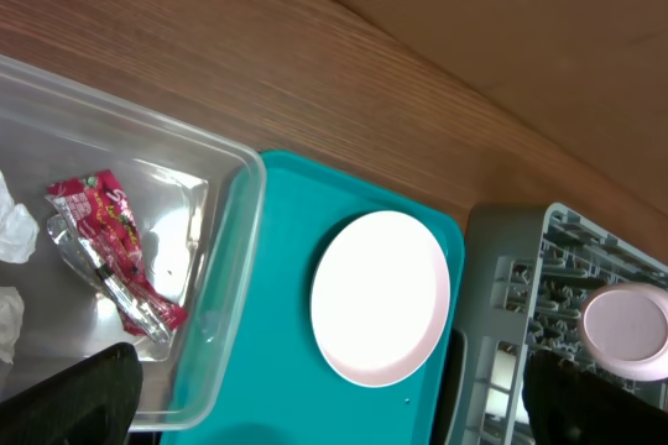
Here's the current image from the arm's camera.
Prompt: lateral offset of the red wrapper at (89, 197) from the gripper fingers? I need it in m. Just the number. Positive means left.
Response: +0.174

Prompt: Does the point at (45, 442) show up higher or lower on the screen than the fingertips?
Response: lower

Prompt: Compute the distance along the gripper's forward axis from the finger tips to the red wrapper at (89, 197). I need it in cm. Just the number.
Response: 19.2

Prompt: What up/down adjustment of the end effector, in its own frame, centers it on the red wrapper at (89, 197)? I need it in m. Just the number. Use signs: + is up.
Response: -0.036

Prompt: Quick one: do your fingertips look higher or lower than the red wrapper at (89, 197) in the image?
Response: lower

